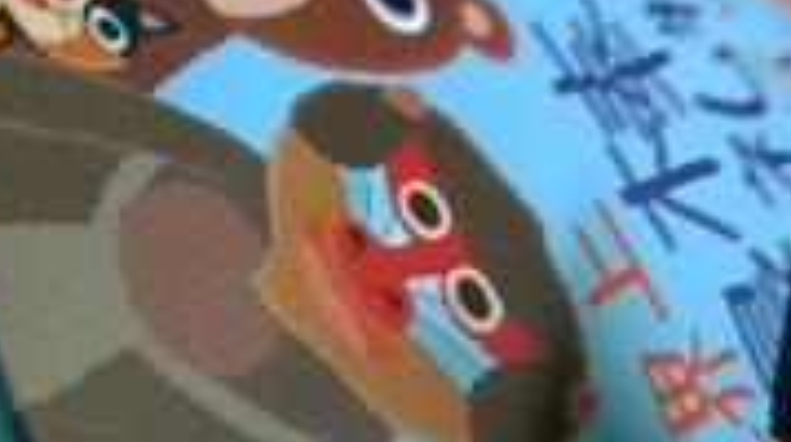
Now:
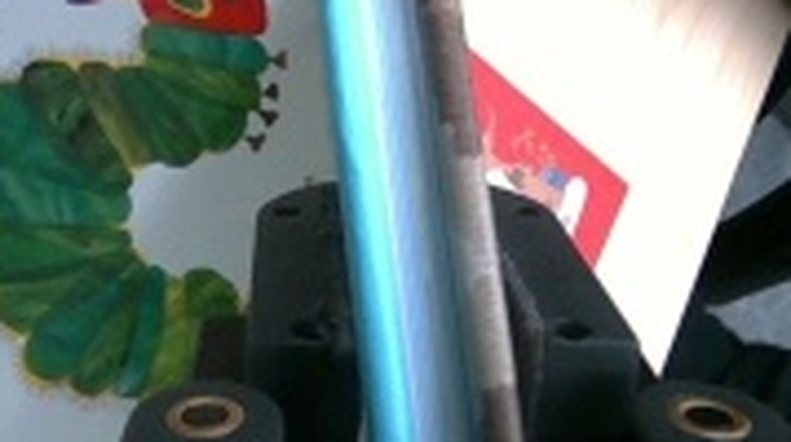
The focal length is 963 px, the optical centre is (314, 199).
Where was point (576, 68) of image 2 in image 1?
out of view
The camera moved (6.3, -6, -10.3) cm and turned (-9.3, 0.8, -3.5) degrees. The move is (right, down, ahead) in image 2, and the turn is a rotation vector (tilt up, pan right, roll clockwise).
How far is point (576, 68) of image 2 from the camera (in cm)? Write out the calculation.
Same point in image 1: out of view, so can't triangulate
Estimated depth ≈ 39.7 cm
